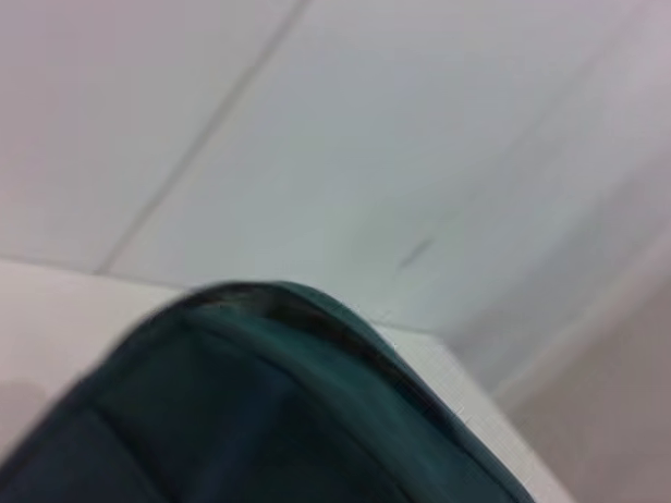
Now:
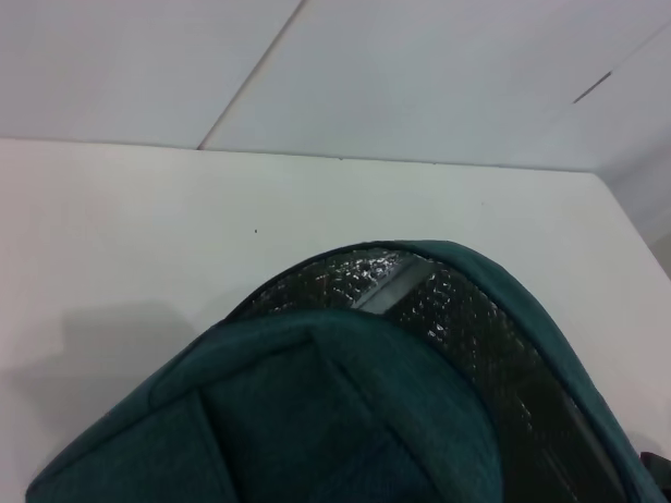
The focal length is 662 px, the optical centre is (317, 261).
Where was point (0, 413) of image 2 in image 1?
out of view
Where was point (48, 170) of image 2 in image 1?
out of view
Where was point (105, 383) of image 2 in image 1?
[8, 451]
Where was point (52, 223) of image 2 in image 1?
out of view
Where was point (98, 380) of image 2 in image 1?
[2, 448]
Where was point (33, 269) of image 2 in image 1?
out of view
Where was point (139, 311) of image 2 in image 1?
[37, 398]
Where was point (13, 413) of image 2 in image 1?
out of view
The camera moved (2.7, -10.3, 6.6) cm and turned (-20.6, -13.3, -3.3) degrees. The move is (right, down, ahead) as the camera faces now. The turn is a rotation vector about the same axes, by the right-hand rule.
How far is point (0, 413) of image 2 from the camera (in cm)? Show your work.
Same point in image 1: out of view, so can't triangulate
Estimated depth ≈ 29.2 cm
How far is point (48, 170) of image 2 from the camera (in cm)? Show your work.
Same point in image 1: out of view, so can't triangulate
Estimated depth ≈ 37.4 cm
